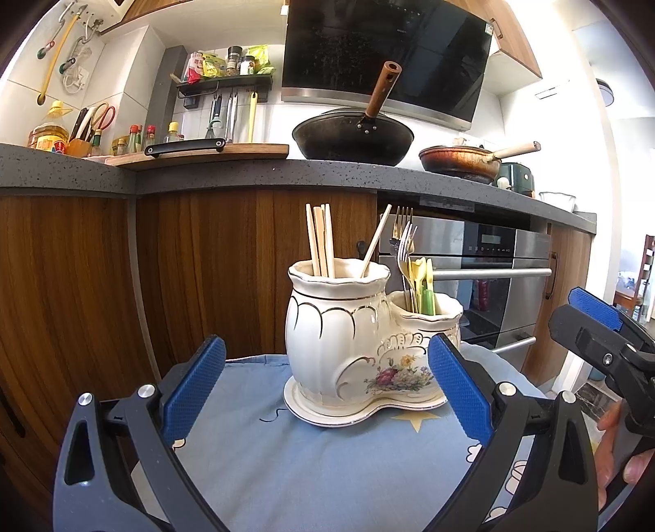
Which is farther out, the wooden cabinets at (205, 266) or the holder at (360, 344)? The wooden cabinets
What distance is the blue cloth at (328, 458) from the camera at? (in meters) 0.169 metres
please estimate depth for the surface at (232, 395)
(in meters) 0.234 metres
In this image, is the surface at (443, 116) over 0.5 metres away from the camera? Yes
